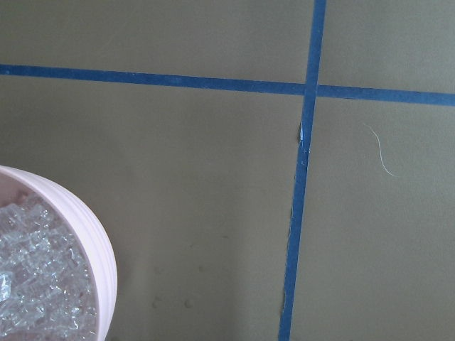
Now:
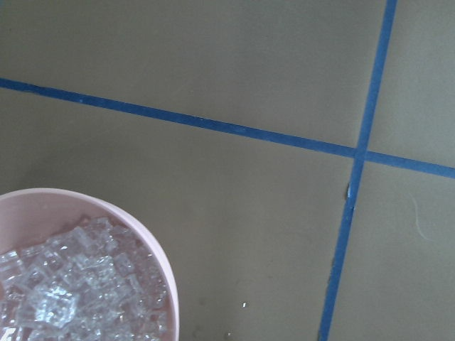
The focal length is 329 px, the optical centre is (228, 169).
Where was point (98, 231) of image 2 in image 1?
[32, 205]
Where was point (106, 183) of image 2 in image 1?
[44, 156]
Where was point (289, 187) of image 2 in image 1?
[236, 136]
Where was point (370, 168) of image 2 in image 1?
[323, 103]
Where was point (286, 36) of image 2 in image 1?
out of view
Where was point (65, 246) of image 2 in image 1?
out of view
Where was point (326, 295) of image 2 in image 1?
[289, 250]
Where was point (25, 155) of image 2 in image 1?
out of view
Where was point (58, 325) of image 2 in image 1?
out of view
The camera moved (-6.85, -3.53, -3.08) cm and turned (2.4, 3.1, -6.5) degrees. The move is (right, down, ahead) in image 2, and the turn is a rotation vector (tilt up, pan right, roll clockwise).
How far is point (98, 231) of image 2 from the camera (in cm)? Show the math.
Same point in image 1: (32, 205)
Lens distortion: small
With the camera's turn undone = (32, 205) rotated by (-2.4, -3.1, 6.5) degrees = (2, 196)
Parallax in x = 2 - 98 = -96 px
Pixels from centre = 2 - 228 = -226 px
Depth = (focal length * move right - pixels from centre * move ahead) / parallax = (329 * (-6.85) - (-226) * (-3.08)) / (-96) = (-2253.65 - 696.08) / (-96) = -2949.73 / (-96) = 30.7 cm
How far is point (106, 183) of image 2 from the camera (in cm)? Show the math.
Same point in image 1: (44, 156)
Lens distortion: small
With the camera's turn undone = (44, 156) rotated by (-2.4, -3.1, 6.5) degrees = (22, 147)
Parallax in x = 22 - 106 = -84 px
Pixels from centre = 22 - 228 = -206 px
Depth = (focal length * move right - pixels from centre * move ahead) / parallax = (329 * (-6.85) - (-206) * (-3.08)) / (-84) = (-2253.65 - 634.48) / (-84) = -2888.13 / (-84) = 34.4 cm
